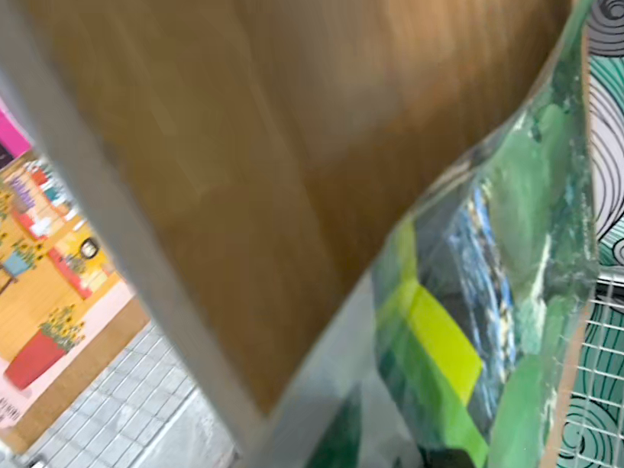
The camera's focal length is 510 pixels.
what depth is the spot at <423, 453> at
In centimeters, please.
8.7 cm
So which is further, the spot at <57, 346> or the spot at <606, 340>?
The spot at <606, 340>
Distance of the spot at <17, 217> from the lens? In centimeters, please.
27.5 cm
Which has the larger distance to the camera, the spot at <452, 466> or the spot at <57, 400>?
The spot at <57, 400>
